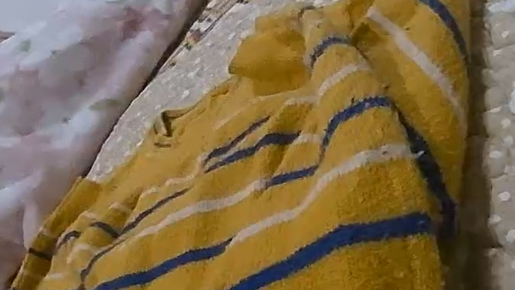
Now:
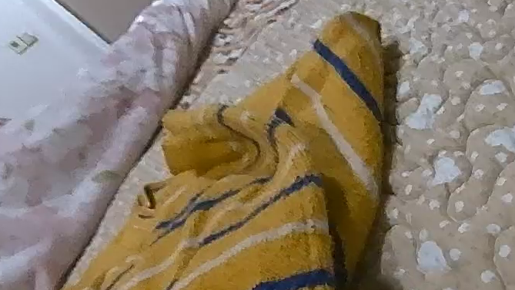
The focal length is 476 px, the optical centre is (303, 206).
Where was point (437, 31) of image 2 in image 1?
out of view
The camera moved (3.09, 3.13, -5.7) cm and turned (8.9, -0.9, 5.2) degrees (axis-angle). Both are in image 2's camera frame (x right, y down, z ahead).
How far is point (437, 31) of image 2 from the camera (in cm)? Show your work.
Same point in image 1: out of view, so can't triangulate
Estimated depth ≈ 22.9 cm
